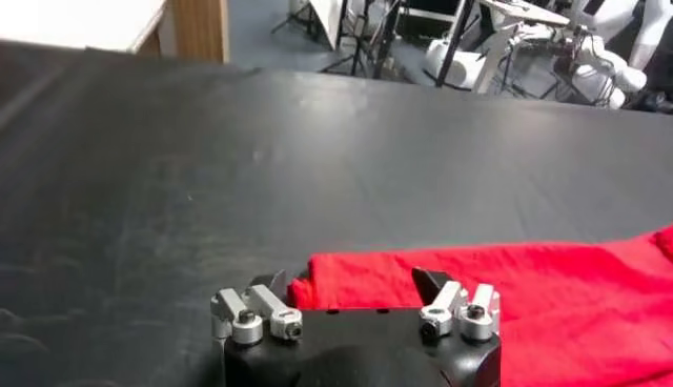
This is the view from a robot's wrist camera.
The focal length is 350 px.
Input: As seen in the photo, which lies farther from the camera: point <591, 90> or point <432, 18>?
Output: point <432, 18>
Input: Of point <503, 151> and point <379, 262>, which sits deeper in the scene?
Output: point <503, 151>
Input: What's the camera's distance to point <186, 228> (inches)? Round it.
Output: 11
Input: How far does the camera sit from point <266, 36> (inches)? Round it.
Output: 118
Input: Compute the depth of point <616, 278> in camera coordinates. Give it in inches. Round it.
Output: 12
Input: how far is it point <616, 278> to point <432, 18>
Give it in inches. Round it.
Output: 157
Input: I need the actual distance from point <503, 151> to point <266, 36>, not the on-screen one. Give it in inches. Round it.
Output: 117
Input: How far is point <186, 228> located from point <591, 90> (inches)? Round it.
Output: 88
